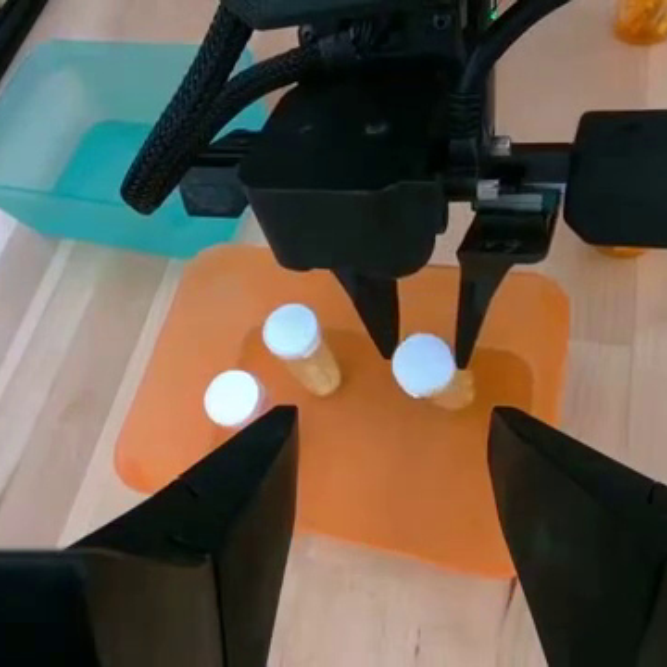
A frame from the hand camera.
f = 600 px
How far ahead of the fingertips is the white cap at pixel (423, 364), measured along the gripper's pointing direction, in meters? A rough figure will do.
Roughly 0.15 m ahead of the tips.
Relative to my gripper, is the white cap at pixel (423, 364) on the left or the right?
Right for the white cap at pixel (423, 364).
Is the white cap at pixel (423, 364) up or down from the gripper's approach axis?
The gripper should go down.
